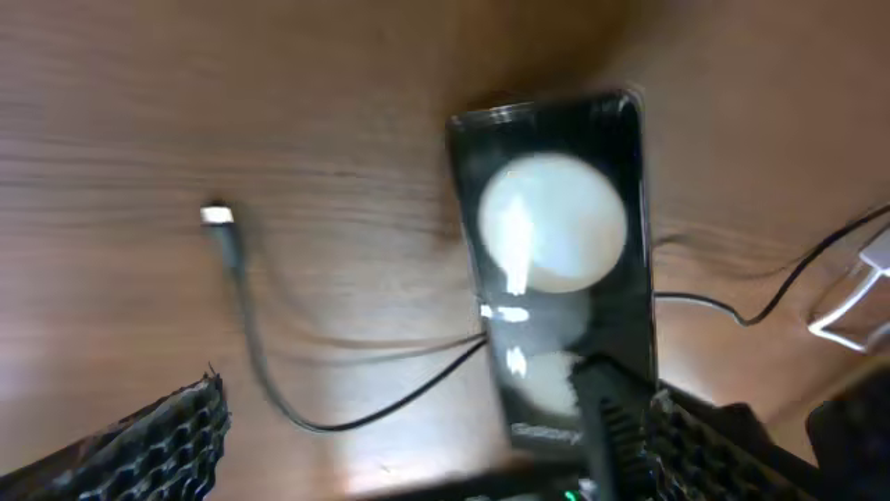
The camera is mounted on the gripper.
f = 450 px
Align with the phone at (556, 265): left or right? Reply in plain English.
The answer is right.
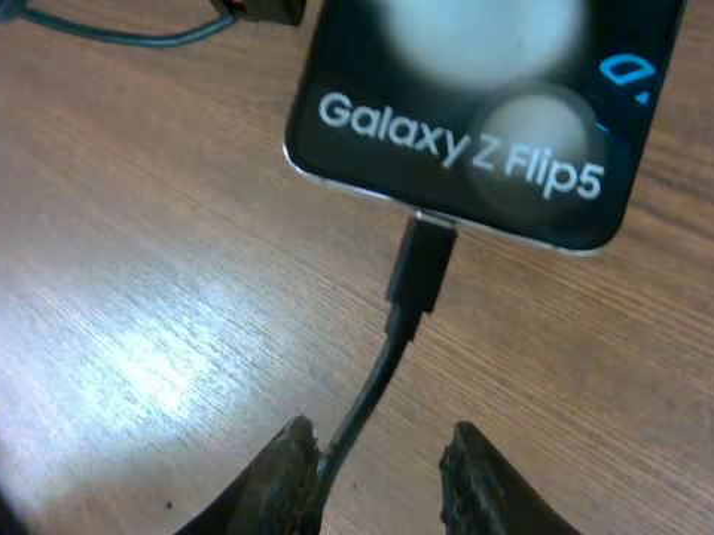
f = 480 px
Align with the phone at (479, 104): left or right? Reply in plain English.
The answer is right.
